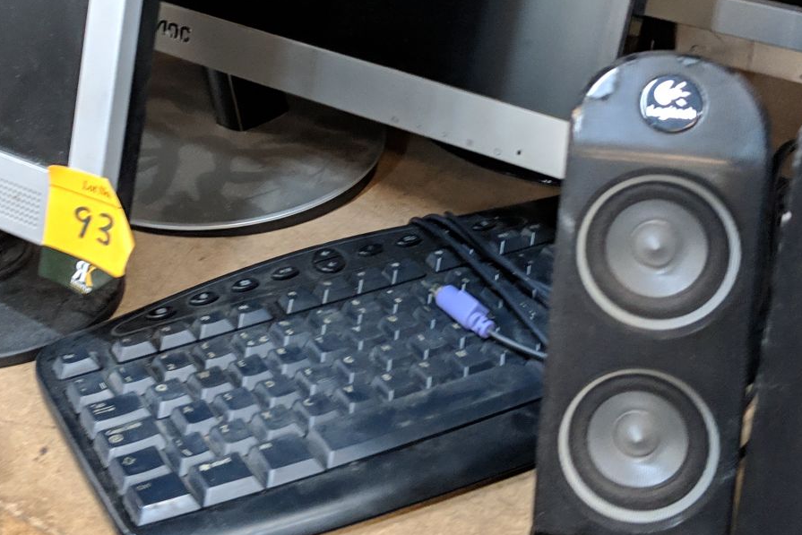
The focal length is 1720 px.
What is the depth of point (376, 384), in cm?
75.8
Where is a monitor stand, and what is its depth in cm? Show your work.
Position in the image: (242, 154)
Edges: (141, 150), (378, 159)
Apparent size = √((378 − 141)² + (159 − 150)²) = 237 px
Actual size ≈ 14.2 cm
Depth = focal length × actual size ÷ apparent size = 1720 × 14.2 ÷ 237 = 103.1 cm
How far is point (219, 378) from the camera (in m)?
0.762
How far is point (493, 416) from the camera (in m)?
0.754
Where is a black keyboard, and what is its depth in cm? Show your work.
Position in the image: (306, 390)
Edges: (84, 462), (544, 313)
Apparent size = √((544 − 84)² + (462 − 313)²) = 484 px
Actual size ≈ 21.2 cm
Depth = focal length × actual size ÷ apparent size = 1720 × 21.2 ÷ 484 = 75.3 cm
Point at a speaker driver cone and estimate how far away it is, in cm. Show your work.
Position in the image: (657, 253)
Edges: (576, 242), (740, 261)
Apparent size = √((740 − 576)² + (261 − 242)²) = 165 px
Actual size ≈ 5.7 cm
Depth = focal length × actual size ÷ apparent size = 1720 × 5.7 ÷ 165 = 59.4 cm
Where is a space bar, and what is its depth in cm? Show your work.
Position in the image: (416, 418)
Edges: (309, 449), (537, 382)
Apparent size = √((537 − 309)² + (449 − 382)²) = 238 px
Actual size ≈ 10.2 cm
Depth = focal length × actual size ÷ apparent size = 1720 × 10.2 ÷ 238 = 73.7 cm
